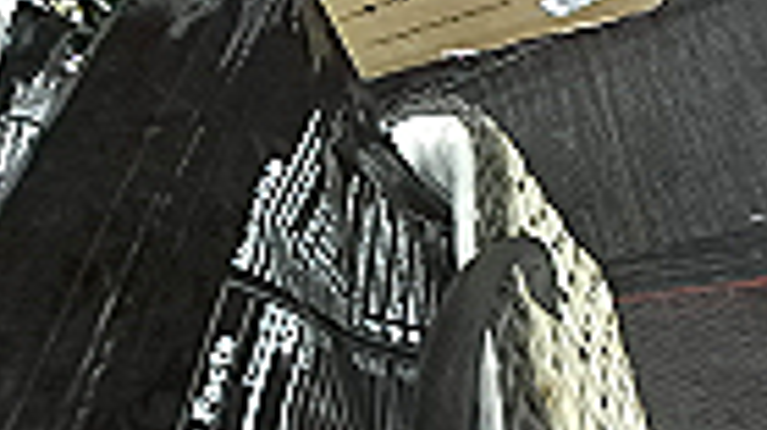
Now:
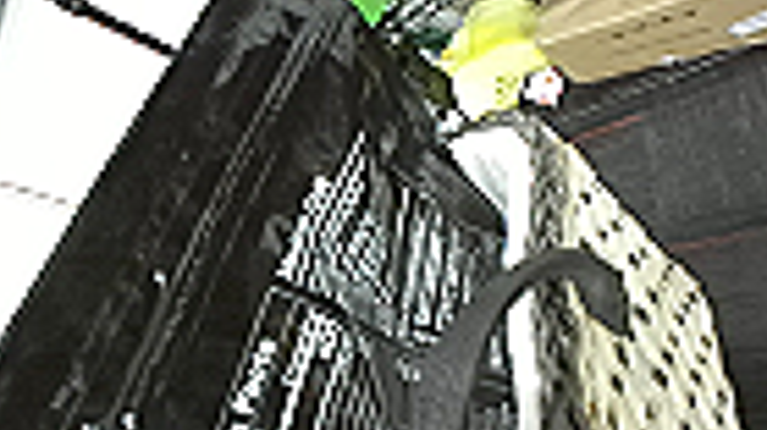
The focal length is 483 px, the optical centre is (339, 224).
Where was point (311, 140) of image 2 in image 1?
moved
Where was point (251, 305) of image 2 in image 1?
moved
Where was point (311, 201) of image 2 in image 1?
moved
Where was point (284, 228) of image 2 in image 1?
moved
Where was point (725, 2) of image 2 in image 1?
out of view
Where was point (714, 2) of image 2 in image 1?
out of view
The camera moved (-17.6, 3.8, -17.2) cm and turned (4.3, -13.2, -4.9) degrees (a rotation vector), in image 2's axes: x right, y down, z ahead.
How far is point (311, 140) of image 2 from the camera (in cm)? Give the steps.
Same point in image 1: it moved, so can't triangulate
Estimated depth ≈ 19.4 cm
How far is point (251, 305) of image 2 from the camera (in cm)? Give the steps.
Same point in image 1: it moved, so can't triangulate
Estimated depth ≈ 16.5 cm
